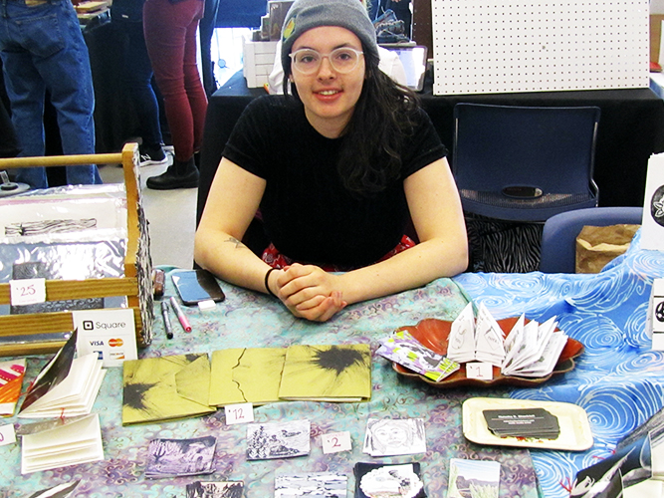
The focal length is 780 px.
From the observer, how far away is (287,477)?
1048mm

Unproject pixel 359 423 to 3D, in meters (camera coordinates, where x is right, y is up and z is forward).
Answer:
(0.04, -0.26, 1.15)

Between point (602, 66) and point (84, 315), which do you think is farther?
point (602, 66)

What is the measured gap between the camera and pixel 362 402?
3.93 feet

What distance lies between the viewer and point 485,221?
2.97m

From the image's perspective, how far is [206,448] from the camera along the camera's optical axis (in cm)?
111

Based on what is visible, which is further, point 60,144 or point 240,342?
point 60,144

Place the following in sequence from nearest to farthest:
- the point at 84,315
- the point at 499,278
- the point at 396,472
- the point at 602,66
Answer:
the point at 396,472 < the point at 84,315 < the point at 499,278 < the point at 602,66

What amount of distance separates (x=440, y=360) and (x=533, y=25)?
2076 mm

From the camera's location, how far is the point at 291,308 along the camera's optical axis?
1449 millimetres

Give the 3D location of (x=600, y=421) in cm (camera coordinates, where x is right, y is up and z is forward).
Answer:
(40, -26, 115)

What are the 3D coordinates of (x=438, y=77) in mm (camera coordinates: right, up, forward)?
(416, 669, 3014)

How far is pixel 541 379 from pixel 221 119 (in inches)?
78.5

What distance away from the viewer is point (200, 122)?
476cm

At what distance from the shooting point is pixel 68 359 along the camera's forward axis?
1.19m

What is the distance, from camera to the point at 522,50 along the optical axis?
9.84 ft

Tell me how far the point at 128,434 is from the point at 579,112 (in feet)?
6.81

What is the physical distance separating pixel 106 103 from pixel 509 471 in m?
4.35

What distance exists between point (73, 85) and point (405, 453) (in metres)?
3.13

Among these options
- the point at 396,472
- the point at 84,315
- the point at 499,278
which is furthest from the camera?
the point at 499,278

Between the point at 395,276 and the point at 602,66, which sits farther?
the point at 602,66

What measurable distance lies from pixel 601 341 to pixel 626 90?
2.01 meters

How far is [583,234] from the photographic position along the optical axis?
1.95 m
